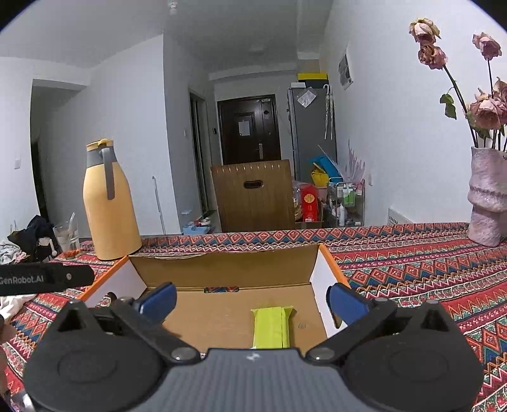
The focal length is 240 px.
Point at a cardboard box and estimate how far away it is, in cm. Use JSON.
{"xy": [228, 269], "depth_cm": 36.1}
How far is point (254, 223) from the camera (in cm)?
113.8
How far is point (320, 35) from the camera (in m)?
2.25
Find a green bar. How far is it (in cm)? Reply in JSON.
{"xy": [271, 326], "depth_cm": 25.2}
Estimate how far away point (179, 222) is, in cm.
281.8
